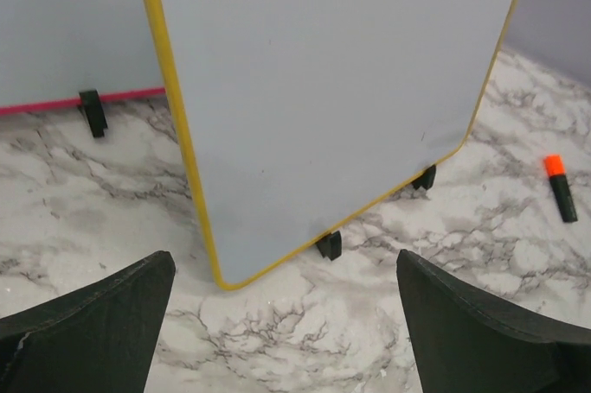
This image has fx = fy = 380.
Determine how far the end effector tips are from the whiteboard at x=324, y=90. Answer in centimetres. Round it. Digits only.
15
